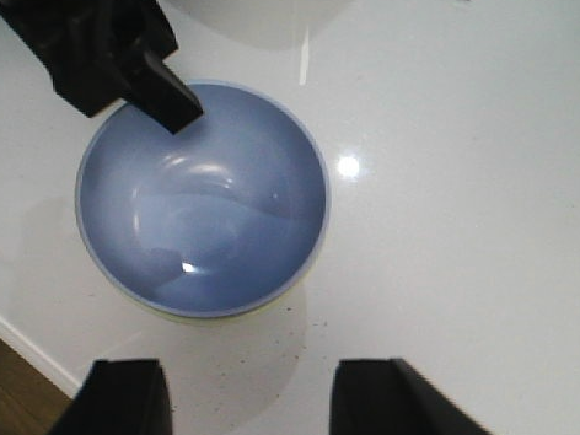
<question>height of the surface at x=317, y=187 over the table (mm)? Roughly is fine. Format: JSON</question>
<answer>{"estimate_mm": 63}</answer>
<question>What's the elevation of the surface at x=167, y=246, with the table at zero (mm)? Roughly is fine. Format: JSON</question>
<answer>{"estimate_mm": 22}</answer>
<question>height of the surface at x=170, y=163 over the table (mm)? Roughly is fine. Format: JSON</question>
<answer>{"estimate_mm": 42}</answer>
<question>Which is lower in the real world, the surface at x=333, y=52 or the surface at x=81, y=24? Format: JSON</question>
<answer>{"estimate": "surface at x=333, y=52"}</answer>
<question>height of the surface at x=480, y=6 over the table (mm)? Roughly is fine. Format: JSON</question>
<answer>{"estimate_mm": 0}</answer>
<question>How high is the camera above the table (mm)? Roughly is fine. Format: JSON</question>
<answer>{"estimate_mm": 353}</answer>
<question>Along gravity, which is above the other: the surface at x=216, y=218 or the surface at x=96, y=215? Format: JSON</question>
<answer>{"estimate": "surface at x=96, y=215"}</answer>
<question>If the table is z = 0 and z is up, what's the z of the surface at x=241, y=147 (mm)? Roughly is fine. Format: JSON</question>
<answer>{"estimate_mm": 46}</answer>
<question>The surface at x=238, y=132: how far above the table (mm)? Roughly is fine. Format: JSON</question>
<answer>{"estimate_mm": 55}</answer>
